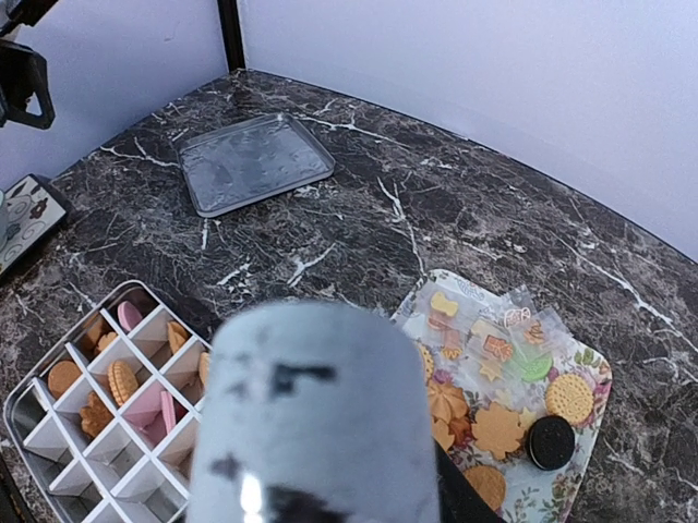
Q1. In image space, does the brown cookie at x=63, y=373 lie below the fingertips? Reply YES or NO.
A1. NO

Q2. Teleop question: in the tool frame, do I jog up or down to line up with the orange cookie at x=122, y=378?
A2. Down

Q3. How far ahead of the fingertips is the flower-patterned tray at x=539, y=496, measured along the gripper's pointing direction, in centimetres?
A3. Approximately 6.2 centimetres

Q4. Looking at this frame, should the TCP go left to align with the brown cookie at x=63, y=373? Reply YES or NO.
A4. YES

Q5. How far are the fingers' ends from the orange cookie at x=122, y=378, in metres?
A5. Approximately 0.227 metres

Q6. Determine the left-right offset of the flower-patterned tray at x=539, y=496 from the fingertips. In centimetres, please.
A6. 15.7 centimetres right

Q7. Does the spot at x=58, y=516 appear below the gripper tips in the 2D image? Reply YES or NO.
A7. YES

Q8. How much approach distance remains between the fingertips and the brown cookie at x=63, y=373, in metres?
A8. Approximately 0.122 metres

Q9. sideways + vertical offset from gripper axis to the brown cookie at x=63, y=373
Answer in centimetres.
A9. 23.7 centimetres left / 10.7 centimetres down

